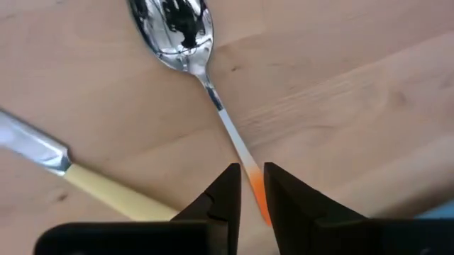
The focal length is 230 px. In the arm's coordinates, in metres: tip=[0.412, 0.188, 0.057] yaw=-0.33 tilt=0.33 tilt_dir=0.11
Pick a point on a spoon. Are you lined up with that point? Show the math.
Spoon: pixel (174, 22)
Where the gripper would land: (219, 140)
Gap right in the picture ≈ -0.028 m
Gap up in the picture ≈ 0.074 m
Picture right, in the arm's axes = (cos(yaw), sin(yaw)) = (cos(-0.33), sin(-0.33)) = (0.946, -0.324)
Picture up, in the arm's axes = (-sin(yaw), cos(yaw)) = (0.324, 0.946)
Move = gap right · picture right + gap up · picture up = -0.028 · (0.946, -0.324) + 0.074 · (0.324, 0.946) = (-0.003, 0.079) m
Target = tip + move = (0.412, 0.188) + (-0.003, 0.079) = (0.409, 0.267) m
Distance to move = √((-0.003)² + 0.079²) = 0.079 m
Lined up (within 0.02 m)? 0.079 ≥ 0.02, so no
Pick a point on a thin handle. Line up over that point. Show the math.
Thin handle: pixel (137, 206)
Where the gripper would land: (219, 140)
Gap right in the picture ≈ -0.058 m
Gap up in the picture ≈ -0.044 m
Picture right, in the arm's axes = (cos(yaw), sin(yaw)) = (cos(-0.33), sin(-0.33)) = (0.946, -0.324)
Picture up, in the arm's axes = (-sin(yaw), cos(yaw)) = (0.324, 0.946)
Move = gap right · picture right + gap up · picture up = -0.058 · (0.946, -0.324) + (-0.044) · (0.324, 0.946) = (-0.069, -0.023) m
Target = tip + move = (0.412, 0.188) + (-0.069, -0.023) = (0.343, 0.165) m
Distance to move = √((-0.069)² + (-0.023)²) = 0.073 m
Lined up already (within 0.02 m)? 0.073 ≥ 0.02, so no
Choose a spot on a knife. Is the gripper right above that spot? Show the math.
Knife: pixel (23, 138)
Where the gripper would land: (219, 140)
Gap right in the picture ≈ -0.117 m
Gap up in the picture ≈ 0.009 m
Picture right, in the arm's axes = (cos(yaw), sin(yaw)) = (cos(-0.33), sin(-0.33)) = (0.946, -0.324)
Picture up, in the arm's axes = (-sin(yaw), cos(yaw)) = (0.324, 0.946)
Move = gap right · picture right + gap up · picture up = -0.117 · (0.946, -0.324) + 0.009 · (0.324, 0.946) = (-0.108, 0.046) m
Target = tip + move = (0.412, 0.188) + (-0.108, 0.046) = (0.304, 0.234) m
Distance to move = √((-0.108)² + 0.046²) = 0.117 m
Lined up (within 0.02 m)? 0.117 ≥ 0.02, so no
